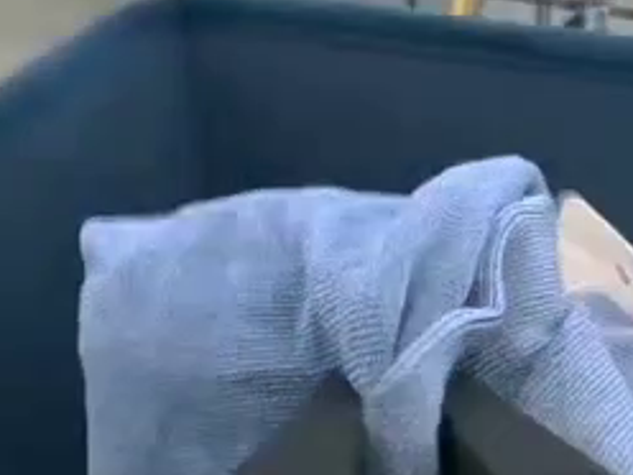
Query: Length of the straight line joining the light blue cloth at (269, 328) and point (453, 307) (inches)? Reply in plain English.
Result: roughly 1.0 inches
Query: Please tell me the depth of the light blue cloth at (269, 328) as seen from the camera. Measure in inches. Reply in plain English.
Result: About 4.4 inches from the camera.
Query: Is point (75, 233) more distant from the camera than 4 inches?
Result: Yes.
